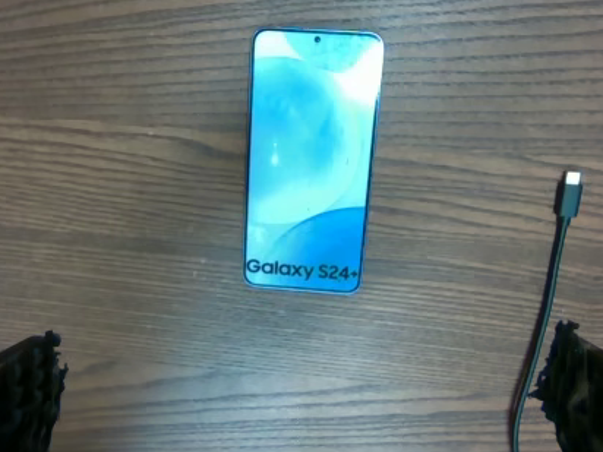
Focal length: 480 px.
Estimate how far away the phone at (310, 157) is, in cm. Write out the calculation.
Real size ≈ 15.6 cm
Endpoints: (302, 289), (319, 29)
Size in pixels = √((319 - 302)² + (289 - 29)²) = 261 px
Distance from the camera = focal length × real size / size in pixels = 480 × 15.6 / 261 = 28.7 cm
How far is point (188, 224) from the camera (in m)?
0.31
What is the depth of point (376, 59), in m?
0.27
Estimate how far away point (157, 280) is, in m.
0.32
